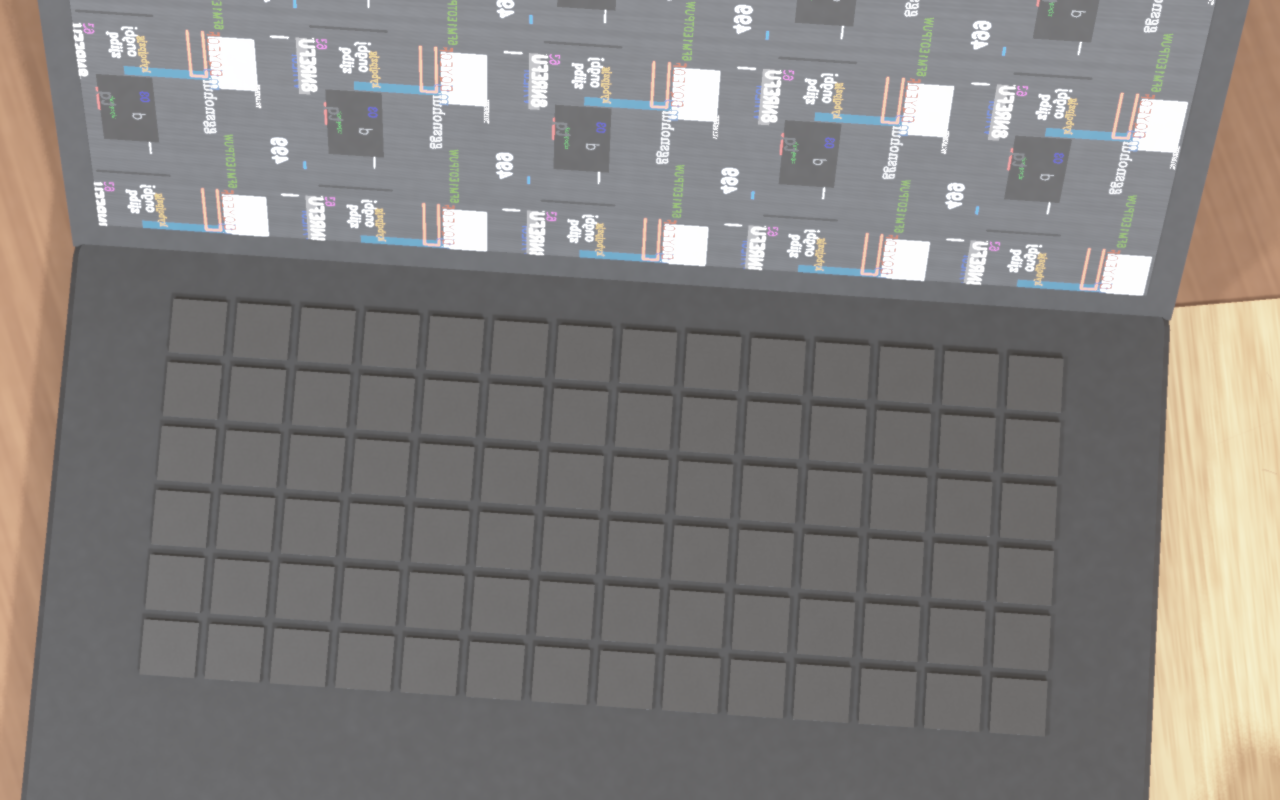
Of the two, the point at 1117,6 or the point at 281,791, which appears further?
the point at 281,791

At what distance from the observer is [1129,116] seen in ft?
3.03

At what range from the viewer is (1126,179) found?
3.094ft

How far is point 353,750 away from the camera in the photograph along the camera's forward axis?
38.15 inches

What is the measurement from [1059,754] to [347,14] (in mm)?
295

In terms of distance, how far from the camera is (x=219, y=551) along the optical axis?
97.8 centimetres

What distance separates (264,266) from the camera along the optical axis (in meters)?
0.99

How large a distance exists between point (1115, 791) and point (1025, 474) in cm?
9.5

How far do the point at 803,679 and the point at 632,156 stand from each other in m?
0.16

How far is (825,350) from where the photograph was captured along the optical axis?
3.235 feet

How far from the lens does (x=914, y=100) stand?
0.92 m

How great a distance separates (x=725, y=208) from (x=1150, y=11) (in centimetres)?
14.0

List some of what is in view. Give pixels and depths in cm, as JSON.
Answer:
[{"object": "laptop", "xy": [615, 396], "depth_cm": 98.5}]

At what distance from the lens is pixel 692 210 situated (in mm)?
964

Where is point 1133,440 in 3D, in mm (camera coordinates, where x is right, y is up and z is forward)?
(145, -12, 983)

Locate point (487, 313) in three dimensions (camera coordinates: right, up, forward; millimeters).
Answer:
(-45, 26, 989)
